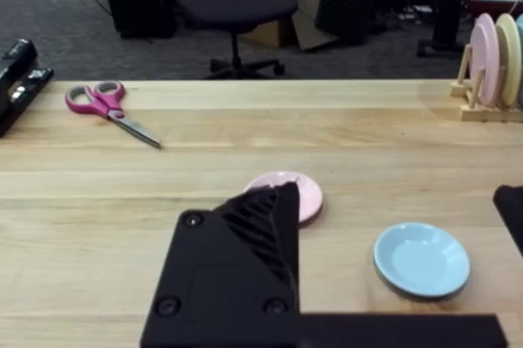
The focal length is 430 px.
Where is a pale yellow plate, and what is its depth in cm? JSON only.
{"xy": [509, 36], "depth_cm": 50.7}
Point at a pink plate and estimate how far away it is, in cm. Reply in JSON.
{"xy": [485, 57], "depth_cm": 52.2}
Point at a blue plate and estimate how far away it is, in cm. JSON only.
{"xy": [418, 254], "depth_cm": 37.9}
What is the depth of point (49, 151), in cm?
50.9
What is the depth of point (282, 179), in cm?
45.7
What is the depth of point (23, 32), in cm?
311.7
